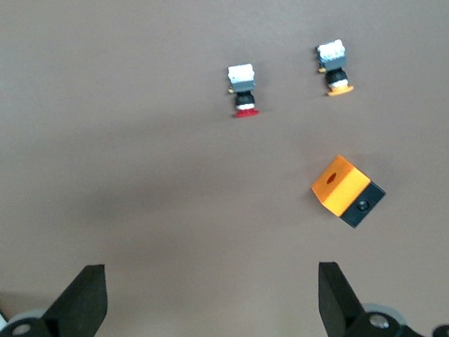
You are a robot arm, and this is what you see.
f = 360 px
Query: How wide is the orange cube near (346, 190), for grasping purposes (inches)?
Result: 3.5
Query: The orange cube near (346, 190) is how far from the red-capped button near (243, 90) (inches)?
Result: 8.2
